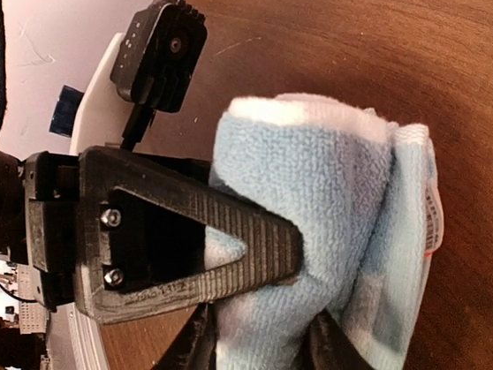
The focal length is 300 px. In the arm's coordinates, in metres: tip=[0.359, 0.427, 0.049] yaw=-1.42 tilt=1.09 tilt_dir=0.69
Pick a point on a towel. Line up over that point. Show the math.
Towel: at (349, 175)
Where the gripper would land: (260, 316)
Offset right in the picture ≈ 0.040 m
Offset up in the picture ≈ 0.038 m
Picture right, in the arm's axes = (cos(yaw), sin(yaw)) = (cos(-1.42), sin(-1.42)) = (0.150, -0.989)
Picture up, in the arm's axes = (-sin(yaw), cos(yaw)) = (0.989, 0.150)
Move = offset right × picture right + offset up × picture up = 0.040 × (0.150, -0.989) + 0.038 × (0.989, 0.150) = (0.044, -0.034) m
Target = tip + move = (0.359, 0.427) + (0.044, -0.034) = (0.403, 0.393) m
Length of the move = √(0.044² + (-0.034)²) = 0.056 m
Lined up before the move (within 0.02 m)? 0.056 ≥ 0.02, so no
